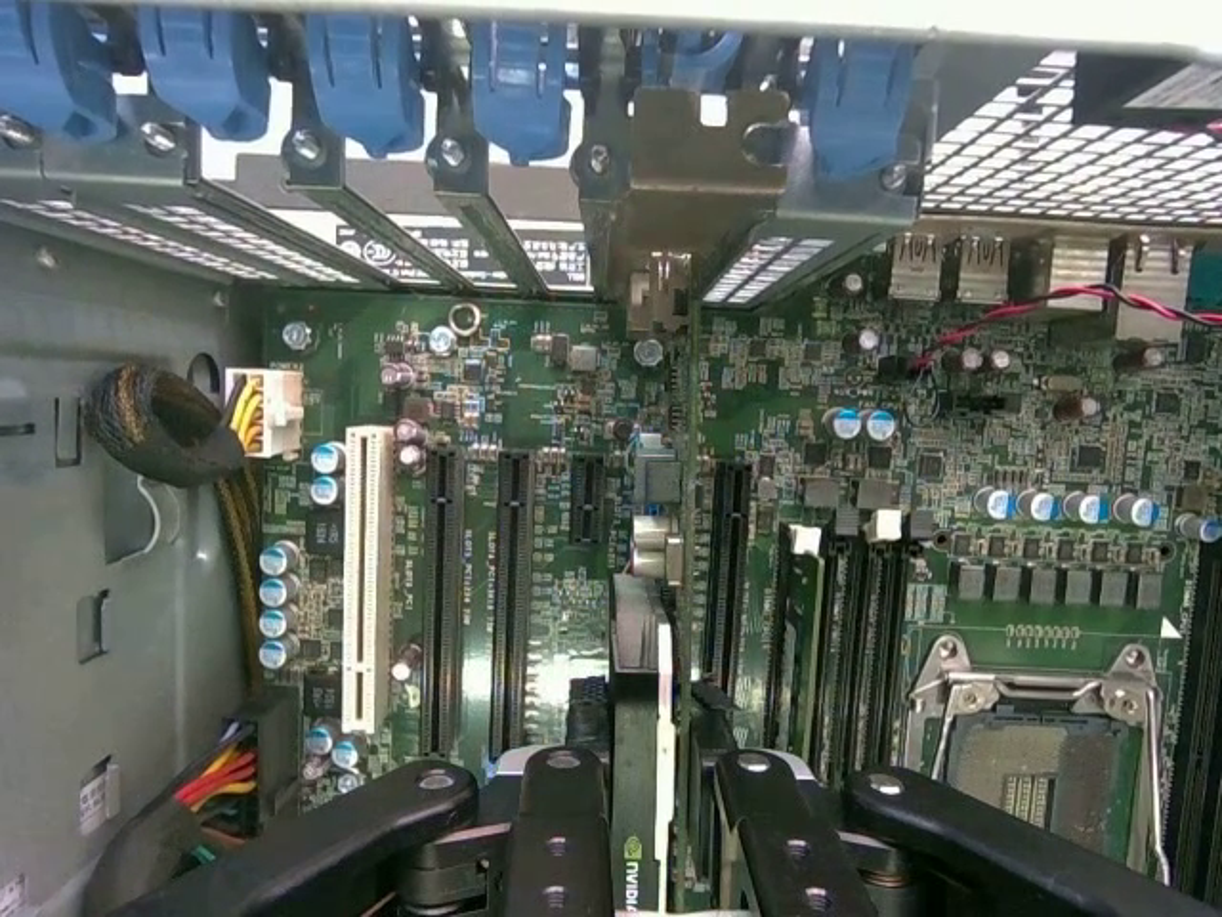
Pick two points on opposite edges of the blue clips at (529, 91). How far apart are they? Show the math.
Physical size ≈ 1.1 cm
Edges: (471, 94), (563, 90)
Size in pixels = sqrt((563 - 471)^2 + (94 - 90)^2) = 92 px
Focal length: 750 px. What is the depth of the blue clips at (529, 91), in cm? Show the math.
Distance = focal length * physical size / size in pixels = 750 * 1.1 / 92 = 9.0 cm
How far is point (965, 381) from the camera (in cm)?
21.2
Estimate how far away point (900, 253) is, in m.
0.194
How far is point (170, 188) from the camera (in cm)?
10.7
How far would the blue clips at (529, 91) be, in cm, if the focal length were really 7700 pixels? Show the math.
Distance = focal length * physical size / size in pixels = 7700 * 1.1 / 92 = 92.1 cm
